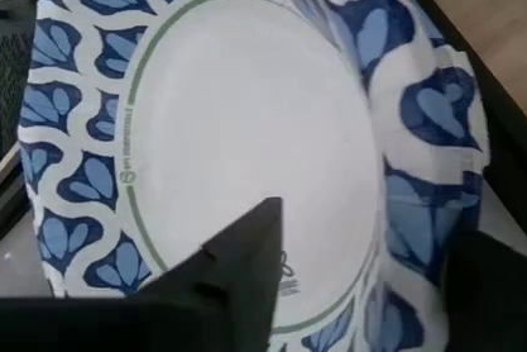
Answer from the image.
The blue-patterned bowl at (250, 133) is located 70 mm from the end effector's fingertips.
